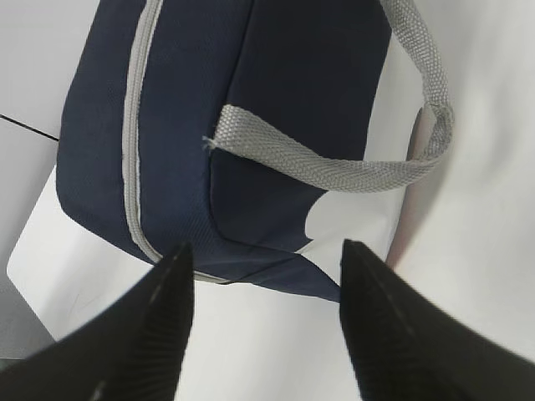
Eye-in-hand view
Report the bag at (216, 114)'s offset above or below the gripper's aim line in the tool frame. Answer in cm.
up 3.3 cm
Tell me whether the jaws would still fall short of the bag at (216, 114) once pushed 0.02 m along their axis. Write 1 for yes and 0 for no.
1
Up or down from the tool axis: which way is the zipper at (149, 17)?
up
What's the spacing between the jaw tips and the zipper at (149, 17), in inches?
approx. 5.5 in
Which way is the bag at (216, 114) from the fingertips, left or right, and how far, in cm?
left 1.8 cm
